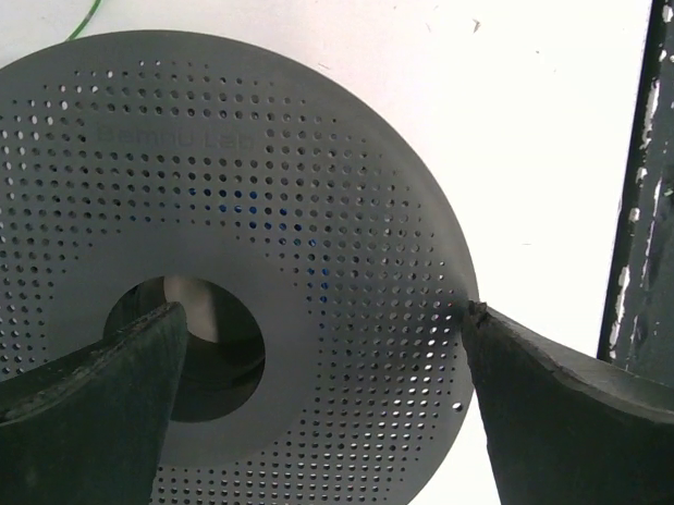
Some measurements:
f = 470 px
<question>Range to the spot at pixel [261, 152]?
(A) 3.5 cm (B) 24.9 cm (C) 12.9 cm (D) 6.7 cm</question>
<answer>(C) 12.9 cm</answer>
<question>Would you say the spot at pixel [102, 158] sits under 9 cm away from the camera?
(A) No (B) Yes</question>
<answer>(A) No</answer>
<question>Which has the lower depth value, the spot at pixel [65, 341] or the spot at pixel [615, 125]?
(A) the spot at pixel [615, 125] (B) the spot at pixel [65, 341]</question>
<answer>(B) the spot at pixel [65, 341]</answer>
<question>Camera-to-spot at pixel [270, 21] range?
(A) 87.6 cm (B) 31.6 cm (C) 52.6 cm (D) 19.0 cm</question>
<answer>(D) 19.0 cm</answer>
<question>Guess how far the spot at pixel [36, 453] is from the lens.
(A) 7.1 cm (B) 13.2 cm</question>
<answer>(A) 7.1 cm</answer>
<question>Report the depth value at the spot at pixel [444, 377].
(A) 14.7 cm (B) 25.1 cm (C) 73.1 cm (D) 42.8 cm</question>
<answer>(A) 14.7 cm</answer>
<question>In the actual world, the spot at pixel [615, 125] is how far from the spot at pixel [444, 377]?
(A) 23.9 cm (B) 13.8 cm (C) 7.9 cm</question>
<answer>(B) 13.8 cm</answer>
